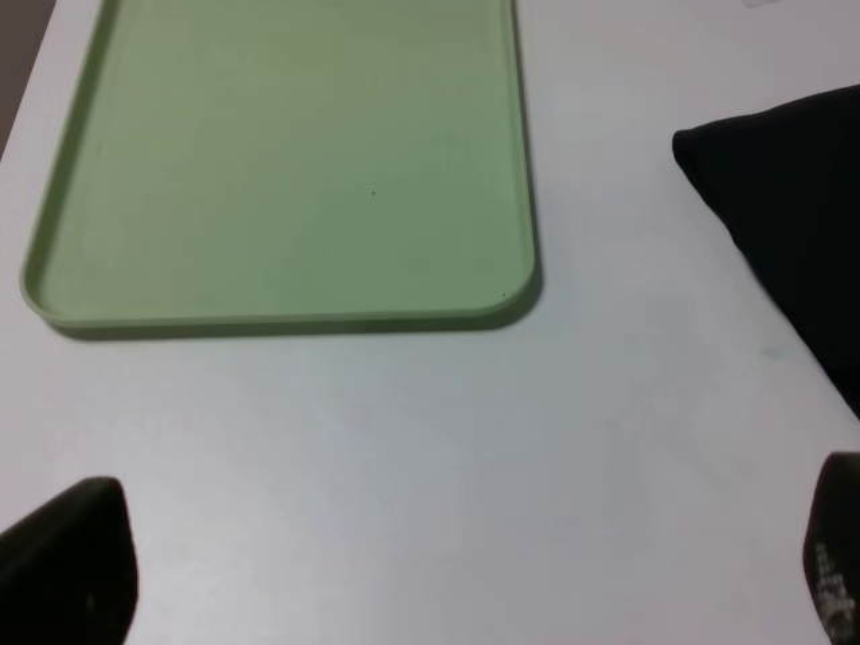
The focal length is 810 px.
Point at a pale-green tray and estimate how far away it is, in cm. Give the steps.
Pixel: (524, 200)
Edges: (51, 169), (528, 169)
Size in the image = 528 - 51 = 477 px
Actual size: about 26.8 cm
Depth = focal length * actual size / size in the image = 810 * 26.8 / 477 = 45.5 cm
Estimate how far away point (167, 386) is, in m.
0.40
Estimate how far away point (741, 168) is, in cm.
43.6
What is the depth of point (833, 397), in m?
0.38
